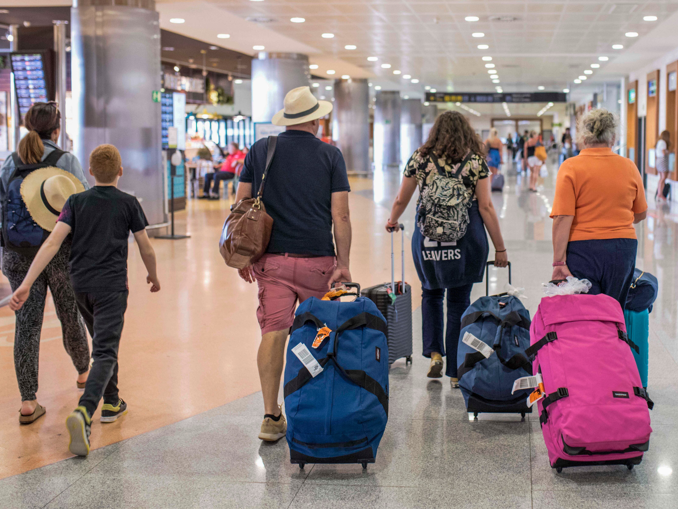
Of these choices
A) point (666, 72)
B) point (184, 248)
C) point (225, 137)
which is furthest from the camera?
point (225, 137)

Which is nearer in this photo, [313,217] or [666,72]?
[313,217]

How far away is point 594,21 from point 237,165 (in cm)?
888

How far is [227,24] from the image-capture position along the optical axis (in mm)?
14369

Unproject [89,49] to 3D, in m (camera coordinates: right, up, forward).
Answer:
(-3.39, 2.78, 9.83)

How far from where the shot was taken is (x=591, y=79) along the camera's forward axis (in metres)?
26.1

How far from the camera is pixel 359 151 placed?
27932 millimetres

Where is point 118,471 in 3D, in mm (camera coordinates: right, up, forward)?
(-864, -851, 2844)

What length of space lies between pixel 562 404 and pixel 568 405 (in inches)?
1.3

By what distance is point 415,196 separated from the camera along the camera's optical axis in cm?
1666

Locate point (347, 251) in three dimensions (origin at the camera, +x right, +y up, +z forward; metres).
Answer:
(0.04, 0.01, 3.10)

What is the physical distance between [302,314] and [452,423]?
982mm

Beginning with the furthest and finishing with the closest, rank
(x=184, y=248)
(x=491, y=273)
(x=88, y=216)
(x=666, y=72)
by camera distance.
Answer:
1. (x=666, y=72)
2. (x=184, y=248)
3. (x=491, y=273)
4. (x=88, y=216)

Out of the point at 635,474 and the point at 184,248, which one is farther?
the point at 184,248

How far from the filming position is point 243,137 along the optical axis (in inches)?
1347

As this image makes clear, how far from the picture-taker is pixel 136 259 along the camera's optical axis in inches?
338

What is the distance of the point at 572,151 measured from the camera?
101ft

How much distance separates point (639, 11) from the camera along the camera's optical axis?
1207 cm

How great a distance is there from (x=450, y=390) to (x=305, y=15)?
10.6 metres

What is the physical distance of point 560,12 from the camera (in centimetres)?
1244

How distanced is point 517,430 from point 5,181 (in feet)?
8.87

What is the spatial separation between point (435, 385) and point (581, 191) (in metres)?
1.30

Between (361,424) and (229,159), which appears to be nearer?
(361,424)
